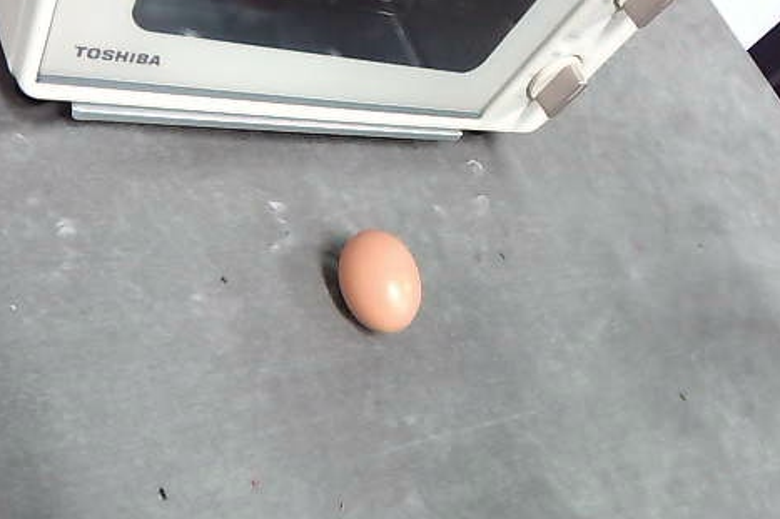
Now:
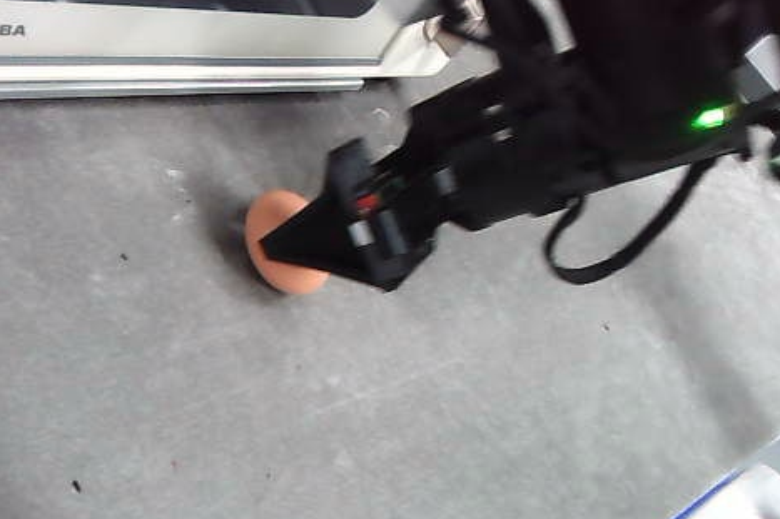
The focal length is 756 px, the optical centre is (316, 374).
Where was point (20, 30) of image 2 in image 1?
[156, 61]
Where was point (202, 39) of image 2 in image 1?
[314, 81]
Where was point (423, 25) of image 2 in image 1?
[527, 84]
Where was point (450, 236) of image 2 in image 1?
[532, 289]
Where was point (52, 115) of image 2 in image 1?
[171, 142]
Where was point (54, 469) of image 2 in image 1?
[144, 475]
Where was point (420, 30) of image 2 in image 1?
[523, 89]
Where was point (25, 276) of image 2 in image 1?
[133, 289]
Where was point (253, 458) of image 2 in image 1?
[327, 486]
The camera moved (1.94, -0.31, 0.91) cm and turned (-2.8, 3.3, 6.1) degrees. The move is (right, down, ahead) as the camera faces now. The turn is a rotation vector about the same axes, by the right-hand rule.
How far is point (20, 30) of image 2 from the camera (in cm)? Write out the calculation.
In image 1: (156, 61)
Lens distortion: small
Without the rotation = (156, 61) rotated by (2.8, -3.3, -6.1) degrees = (70, 34)
Disparity in x = 70 - 20 = 50 px
Pixels from centre = 70 - 316 = -246 px
Depth = (focal length * move right - pixels from centre * move ahead) / disparity = (756 * 1.94 - (-246) * 0.91) / 50 = (1466.64 - (-223.86)) / 50 = 1690.5 / 50 = 33.8 cm
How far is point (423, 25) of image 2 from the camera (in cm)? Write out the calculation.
In image 1: (527, 84)
Lens distortion: small
Without the rotation = (527, 84) rotated by (2.8, -3.3, -6.1) degrees = (451, 26)
Disparity in x = 451 - 423 = 28 px
Pixels from centre = 451 - 316 = 135 px
Depth = (focal length * move right - pixels from centre * move ahead) / disparity = (756 * 1.94 - 135 * 0.91) / 28 = (1466.64 - 122.85) / 28 = 1343.79 / 28 = 48.0 cm
